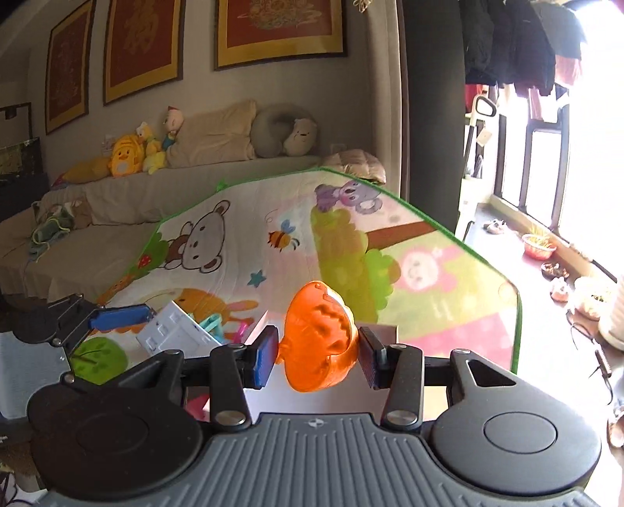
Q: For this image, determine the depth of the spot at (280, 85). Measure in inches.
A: 48.6 inches
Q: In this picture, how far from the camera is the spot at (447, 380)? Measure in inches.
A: 3.2 inches
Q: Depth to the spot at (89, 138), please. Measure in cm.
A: 145.3 centimeters
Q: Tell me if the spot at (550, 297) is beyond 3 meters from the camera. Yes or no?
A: no
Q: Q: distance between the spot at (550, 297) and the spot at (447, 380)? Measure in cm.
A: 207.1 centimeters
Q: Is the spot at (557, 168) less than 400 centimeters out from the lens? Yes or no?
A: yes
